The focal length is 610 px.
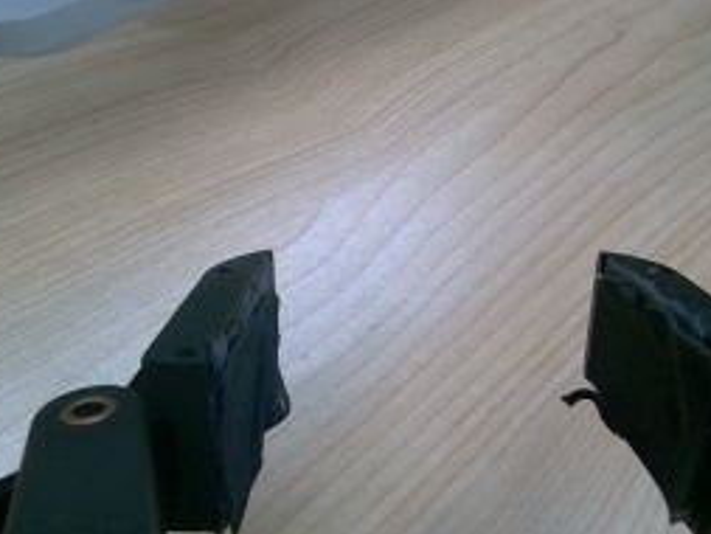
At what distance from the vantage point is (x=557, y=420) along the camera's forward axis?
15.9cm

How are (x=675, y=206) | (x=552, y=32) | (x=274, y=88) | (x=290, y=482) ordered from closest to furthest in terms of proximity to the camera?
(x=290, y=482)
(x=274, y=88)
(x=675, y=206)
(x=552, y=32)

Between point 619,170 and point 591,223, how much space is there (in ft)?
0.092

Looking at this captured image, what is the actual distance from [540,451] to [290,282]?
0.078 metres

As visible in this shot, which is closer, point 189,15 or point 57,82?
point 57,82

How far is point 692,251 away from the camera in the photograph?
19.8 cm

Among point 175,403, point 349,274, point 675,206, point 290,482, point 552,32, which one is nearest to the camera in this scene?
point 175,403

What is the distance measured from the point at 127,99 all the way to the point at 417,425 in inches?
4.61

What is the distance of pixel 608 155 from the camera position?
0.208 m

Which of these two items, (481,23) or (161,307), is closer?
(161,307)

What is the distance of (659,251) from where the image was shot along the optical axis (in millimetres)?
195

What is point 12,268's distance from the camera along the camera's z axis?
0.143 m

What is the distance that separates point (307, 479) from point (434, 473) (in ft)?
0.101

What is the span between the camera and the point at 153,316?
0.478 feet

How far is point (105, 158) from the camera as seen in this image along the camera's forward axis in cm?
16.1

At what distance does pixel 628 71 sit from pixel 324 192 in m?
0.137

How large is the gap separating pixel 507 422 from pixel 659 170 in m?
0.115

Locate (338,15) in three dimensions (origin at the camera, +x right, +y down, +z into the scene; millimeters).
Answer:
(-5, -83, 205)

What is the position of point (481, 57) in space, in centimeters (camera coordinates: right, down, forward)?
(4.4, -7.3, 21.3)

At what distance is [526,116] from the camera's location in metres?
0.206

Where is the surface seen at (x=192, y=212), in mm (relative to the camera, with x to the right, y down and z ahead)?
(-42, -14, 160)

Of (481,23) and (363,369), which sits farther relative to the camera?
(481,23)

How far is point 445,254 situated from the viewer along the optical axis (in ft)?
0.570
